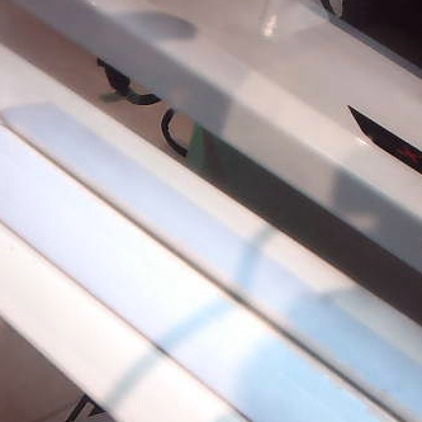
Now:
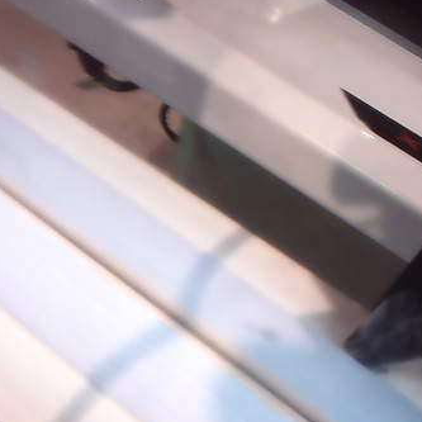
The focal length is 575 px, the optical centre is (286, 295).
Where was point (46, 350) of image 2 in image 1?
[117, 322]
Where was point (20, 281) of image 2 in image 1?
[95, 266]
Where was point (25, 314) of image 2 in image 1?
[100, 293]
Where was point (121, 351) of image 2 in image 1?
[182, 323]
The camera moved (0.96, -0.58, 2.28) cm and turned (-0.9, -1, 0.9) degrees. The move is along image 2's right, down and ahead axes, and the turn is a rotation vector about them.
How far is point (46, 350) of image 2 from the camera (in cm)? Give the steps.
Same point in image 1: (117, 322)
Lens distortion: small
Without the rotation = (117, 322) rotated by (0.9, 1, -0.9) degrees = (128, 315)
Disparity in x = 128 − 46 = 82 px
Pixels from centre = 128 − 286 = -158 px
Depth = (focal length × move right − pixels from centre × move ahead) / disparity = (575 × 0.96 − (-158) × 2.28) / 82 = (552 − (-360.24)) / 82 = 912.24 / 82 = 11.1 cm
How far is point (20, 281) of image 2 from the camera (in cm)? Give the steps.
Same point in image 1: (95, 266)
Lens distortion: small
Without the rotation = (95, 266) rotated by (0.9, 1, -0.9) degrees = (105, 260)
Disparity in x = 105 − 20 = 85 px
Pixels from centre = 105 − 286 = -181 px
Depth = (focal length × move right − pixels from centre × move ahead) / disparity = (575 × 0.96 − (-181) × 2.28) / 85 = (552 − (-412.68)) / 85 = 964.68 / 85 = 11.3 cm
